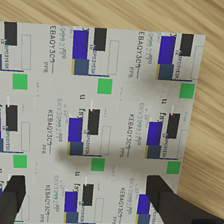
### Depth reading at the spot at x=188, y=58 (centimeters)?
23.7 centimeters.

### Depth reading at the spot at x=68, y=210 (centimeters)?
Maybe 24.2 centimeters.

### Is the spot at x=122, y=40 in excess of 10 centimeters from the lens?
yep

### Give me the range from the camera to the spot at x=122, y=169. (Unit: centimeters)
It's 24.5 centimeters away.

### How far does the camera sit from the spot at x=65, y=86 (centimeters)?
21.9 centimeters from the camera.

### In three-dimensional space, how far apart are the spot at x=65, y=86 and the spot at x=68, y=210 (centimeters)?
Around 13.4 centimeters, point to point.

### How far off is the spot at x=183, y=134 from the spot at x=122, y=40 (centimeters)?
They're about 11.2 centimeters apart.

